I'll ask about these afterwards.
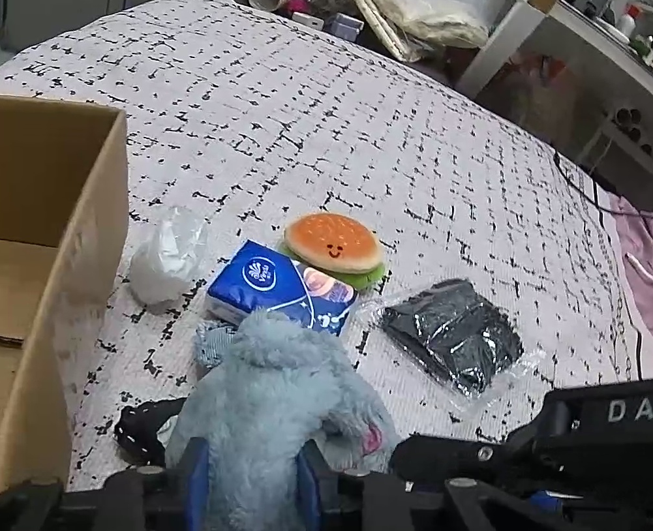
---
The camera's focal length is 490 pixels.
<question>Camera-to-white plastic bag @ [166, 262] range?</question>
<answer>Approximately 22.8 centimetres</answer>
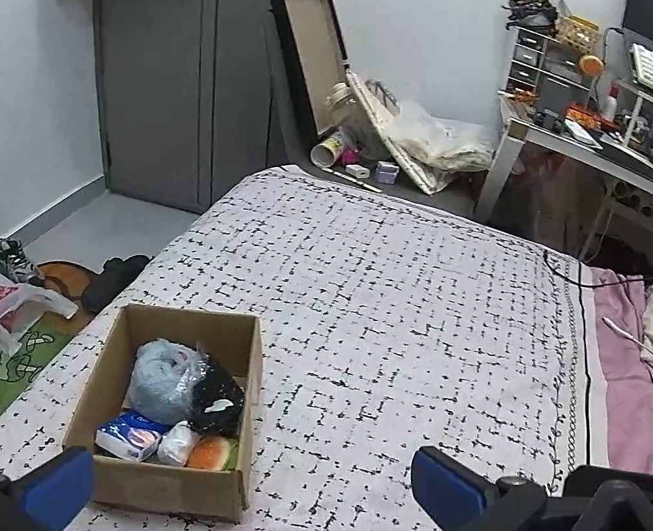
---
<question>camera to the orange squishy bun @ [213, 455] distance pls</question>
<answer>Approximately 40.7 centimetres</answer>
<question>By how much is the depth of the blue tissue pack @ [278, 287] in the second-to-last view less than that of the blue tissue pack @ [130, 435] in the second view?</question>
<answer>15.5 centimetres</answer>
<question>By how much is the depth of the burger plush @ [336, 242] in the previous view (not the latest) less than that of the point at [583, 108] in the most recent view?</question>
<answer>79.0 centimetres</answer>
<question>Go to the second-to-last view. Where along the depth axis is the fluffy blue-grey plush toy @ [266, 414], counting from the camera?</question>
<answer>Approximately 14.1 centimetres</answer>
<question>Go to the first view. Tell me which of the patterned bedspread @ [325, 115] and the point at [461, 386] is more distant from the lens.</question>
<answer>The patterned bedspread @ [325, 115]</answer>
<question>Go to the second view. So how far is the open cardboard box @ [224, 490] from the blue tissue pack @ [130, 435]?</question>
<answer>Approximately 11.7 centimetres</answer>
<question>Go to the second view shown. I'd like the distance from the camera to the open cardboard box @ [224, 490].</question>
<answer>Approximately 36.1 centimetres</answer>
